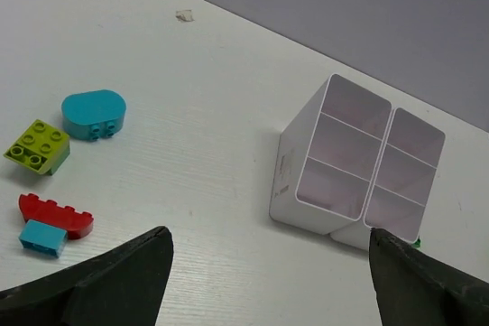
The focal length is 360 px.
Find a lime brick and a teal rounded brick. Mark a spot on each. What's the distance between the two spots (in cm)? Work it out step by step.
Lime brick: at (36, 145), depth ≈ 32.8 cm
Teal rounded brick: at (93, 114), depth ≈ 37.2 cm
Difference across the image ≈ 5.0 cm
Depth difference = 37.2 − 32.8 = 4.4 cm
Straight-line distance = √(difference across the image² + depth difference²) = √(5.0² + 4.4²) = 6.7 cm
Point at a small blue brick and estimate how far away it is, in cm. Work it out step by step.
Pixel: (42, 237)
Opposite edges: (38, 251), (47, 224)
Apparent size = √((47 − 38)² + (251 − 224)²) = 28 px
Physical size ≈ 2.6 cm
Depth = focal length × physical size / apparent size = 360 × 2.6 / 28 = 33.4 cm
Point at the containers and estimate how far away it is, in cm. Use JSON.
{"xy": [287, 174], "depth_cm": 44.2}
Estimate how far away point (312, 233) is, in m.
0.485
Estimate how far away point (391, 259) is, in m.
0.118
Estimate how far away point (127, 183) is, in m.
0.393
